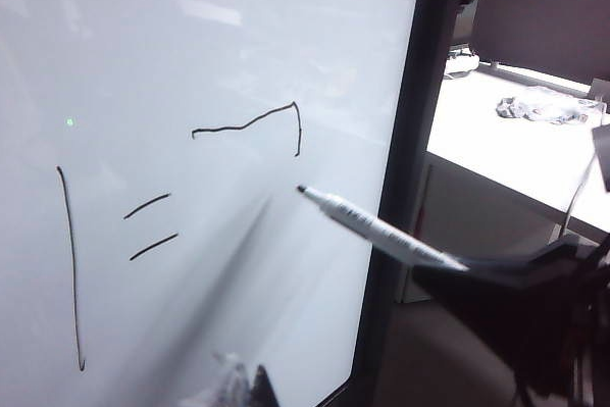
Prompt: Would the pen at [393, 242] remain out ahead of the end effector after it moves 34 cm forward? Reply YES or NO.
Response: NO

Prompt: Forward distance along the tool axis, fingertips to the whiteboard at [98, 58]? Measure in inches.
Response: 5.5

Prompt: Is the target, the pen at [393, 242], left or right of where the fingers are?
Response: right

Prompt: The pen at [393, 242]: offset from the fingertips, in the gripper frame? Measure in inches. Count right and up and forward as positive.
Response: [2.7, -3.0, 6.4]

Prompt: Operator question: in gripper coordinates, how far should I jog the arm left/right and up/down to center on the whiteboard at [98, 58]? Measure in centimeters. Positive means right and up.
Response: [-7.6, 3.4]

